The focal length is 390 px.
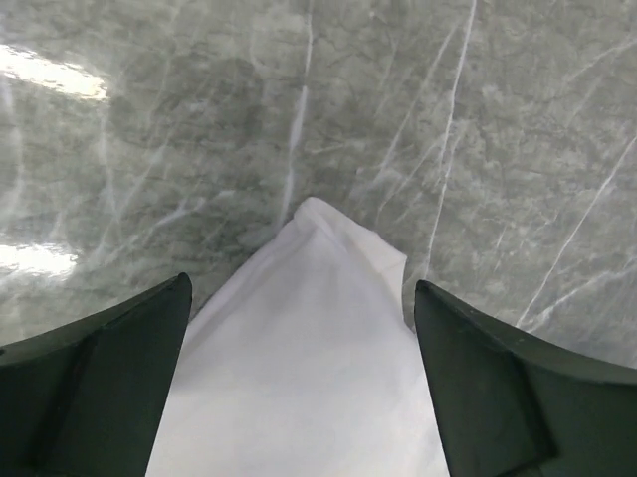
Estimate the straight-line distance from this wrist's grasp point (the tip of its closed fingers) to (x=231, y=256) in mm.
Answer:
77

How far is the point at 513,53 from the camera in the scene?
24.4 cm

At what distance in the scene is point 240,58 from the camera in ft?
0.61

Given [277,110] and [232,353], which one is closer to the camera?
[277,110]

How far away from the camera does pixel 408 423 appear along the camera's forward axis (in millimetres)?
265

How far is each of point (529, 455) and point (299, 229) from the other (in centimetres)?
16.8

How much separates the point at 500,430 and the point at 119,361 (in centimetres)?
8.9

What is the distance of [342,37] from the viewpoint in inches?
7.89

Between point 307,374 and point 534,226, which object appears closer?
point 307,374

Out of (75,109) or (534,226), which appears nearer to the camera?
(75,109)

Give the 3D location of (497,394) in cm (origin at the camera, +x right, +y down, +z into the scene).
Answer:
(3.8, 3.2, 8.1)

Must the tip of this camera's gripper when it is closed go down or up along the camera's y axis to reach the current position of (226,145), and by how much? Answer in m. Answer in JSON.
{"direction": "up", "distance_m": 0.066}

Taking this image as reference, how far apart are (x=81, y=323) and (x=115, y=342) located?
1.2 centimetres

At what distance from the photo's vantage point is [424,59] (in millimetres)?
222

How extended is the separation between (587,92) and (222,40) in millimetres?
260

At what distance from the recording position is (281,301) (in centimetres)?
23.4

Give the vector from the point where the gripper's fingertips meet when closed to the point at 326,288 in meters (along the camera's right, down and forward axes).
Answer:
(0.012, 0.012, 0.095)

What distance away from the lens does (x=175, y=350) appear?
0.13 meters

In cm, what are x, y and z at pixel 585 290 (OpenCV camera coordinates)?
(24.8, 4.6, 35.5)

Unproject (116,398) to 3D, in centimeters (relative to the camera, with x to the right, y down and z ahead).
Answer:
(-5.0, 3.9, 9.6)

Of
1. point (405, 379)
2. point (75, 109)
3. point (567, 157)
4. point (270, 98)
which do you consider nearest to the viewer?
point (75, 109)

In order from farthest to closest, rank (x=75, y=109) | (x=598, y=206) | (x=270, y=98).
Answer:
(x=598, y=206) → (x=270, y=98) → (x=75, y=109)

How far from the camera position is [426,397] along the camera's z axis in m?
0.27

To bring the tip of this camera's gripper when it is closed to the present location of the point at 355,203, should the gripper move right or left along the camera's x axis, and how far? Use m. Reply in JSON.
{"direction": "right", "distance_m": 0.029}

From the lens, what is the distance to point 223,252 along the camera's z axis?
0.21 metres
